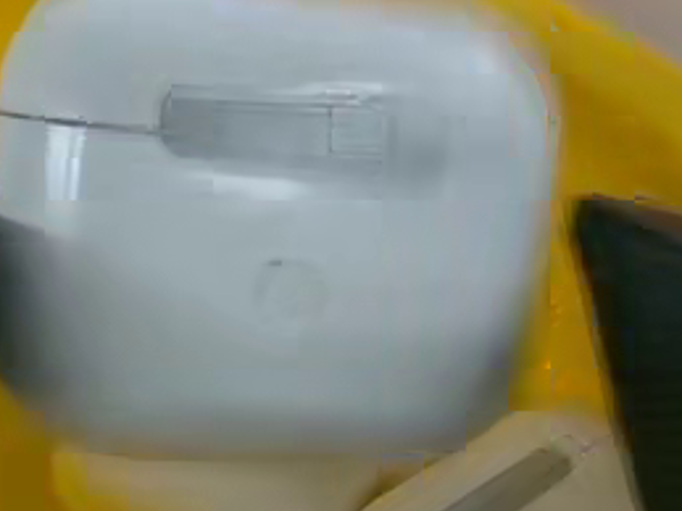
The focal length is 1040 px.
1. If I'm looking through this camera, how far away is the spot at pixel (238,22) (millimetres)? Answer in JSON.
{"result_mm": 88}
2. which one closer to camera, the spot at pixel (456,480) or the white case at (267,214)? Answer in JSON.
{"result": "white case at (267,214)"}
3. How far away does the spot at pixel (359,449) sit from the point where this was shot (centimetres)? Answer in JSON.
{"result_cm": 9.3}
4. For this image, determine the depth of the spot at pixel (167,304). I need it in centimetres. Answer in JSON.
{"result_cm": 8.8}
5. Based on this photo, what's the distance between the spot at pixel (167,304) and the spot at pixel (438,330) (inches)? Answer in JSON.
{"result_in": 0.9}
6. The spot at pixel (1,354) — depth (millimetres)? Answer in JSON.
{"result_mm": 91}
